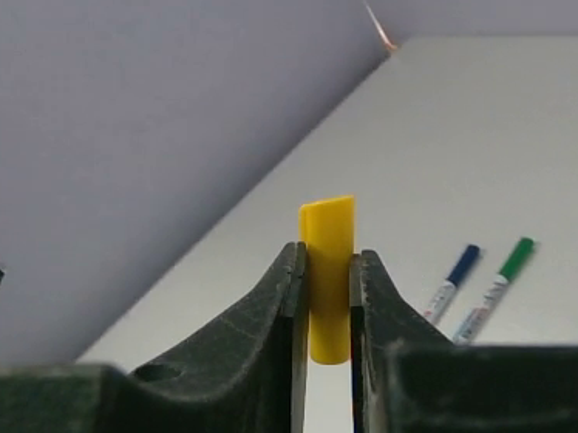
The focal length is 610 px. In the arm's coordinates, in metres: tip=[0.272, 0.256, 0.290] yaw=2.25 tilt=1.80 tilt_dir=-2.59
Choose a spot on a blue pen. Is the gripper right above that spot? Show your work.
Blue pen: pixel (445, 293)
Spot straight below the gripper: (346, 256)
Error right in the image ~ -0.057 m, ignoring height (the point only appears right of the landing spot because of the viewpoint)
Error up in the image ~ 0.251 m, ignoring height (the point only appears below the landing spot because of the viewpoint)
Image right, in the arm's axes = (cos(yaw), sin(yaw)) = (cos(2.25), sin(2.25)) = (-0.628, 0.778)
Image up, in the arm's axes = (-sin(yaw), cos(yaw)) = (-0.778, -0.628)
Move = error right * image right + error up * image up = -0.057 * (-0.628, 0.778) + 0.251 * (-0.778, -0.628) = (-0.159, -0.202) m
New position = tip + move = (0.272, 0.256) + (-0.159, -0.202) = (0.113, 0.054) m
Length of the move = sqrt((-0.159)**2 + (-0.202)**2) = 0.257 m
Lined up (within 0.02 m)? 0.257 >= 0.02, so no
